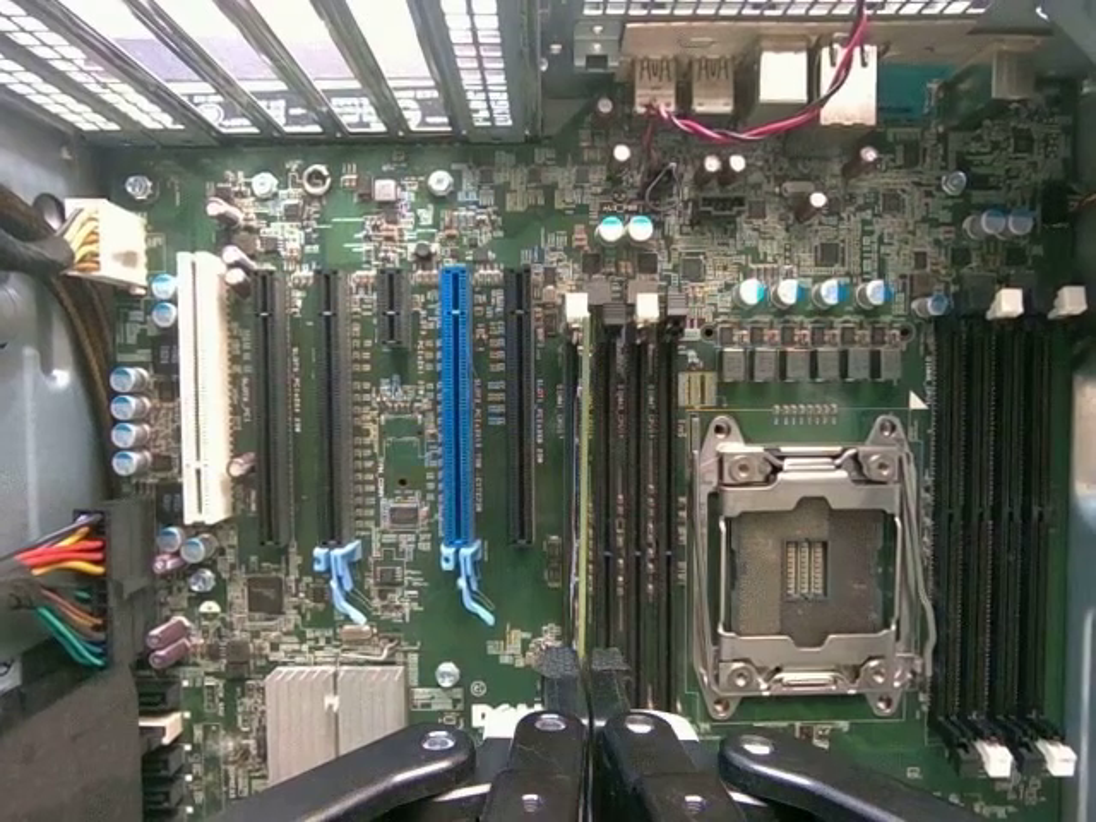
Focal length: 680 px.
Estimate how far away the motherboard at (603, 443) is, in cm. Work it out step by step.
Real span ≈ 31.9 cm
Endpoints: (116, 442), (1065, 444)
Span in the image = √((1065 - 116)² + (444 - 442)²) = 949 px
Depth = focal length × real span / span in the image = 680 × 31.9 / 949 = 22.9 cm
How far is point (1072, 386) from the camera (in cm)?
22.9
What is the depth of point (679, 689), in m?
0.23
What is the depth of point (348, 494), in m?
0.23
